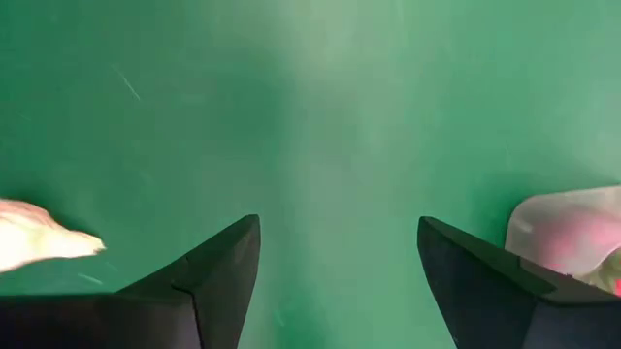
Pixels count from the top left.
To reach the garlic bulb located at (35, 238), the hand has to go left.
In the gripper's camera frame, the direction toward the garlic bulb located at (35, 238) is down.
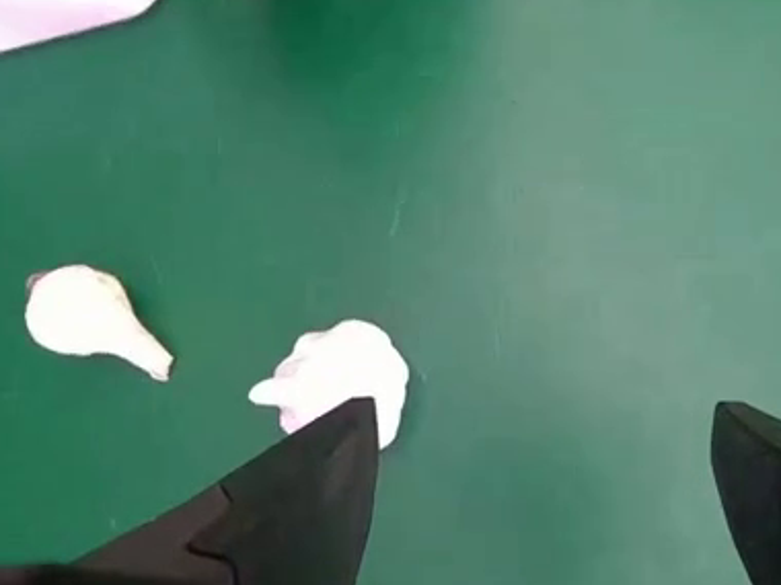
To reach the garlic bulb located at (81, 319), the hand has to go left.
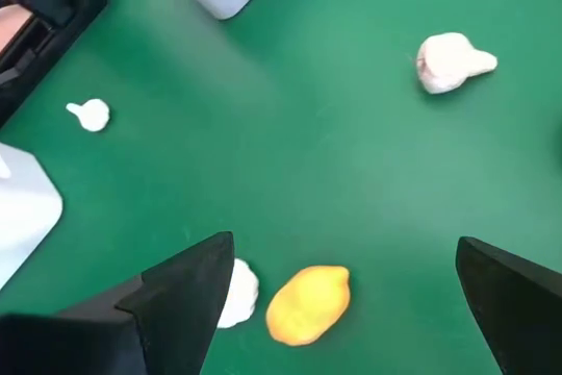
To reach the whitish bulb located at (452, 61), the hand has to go right.
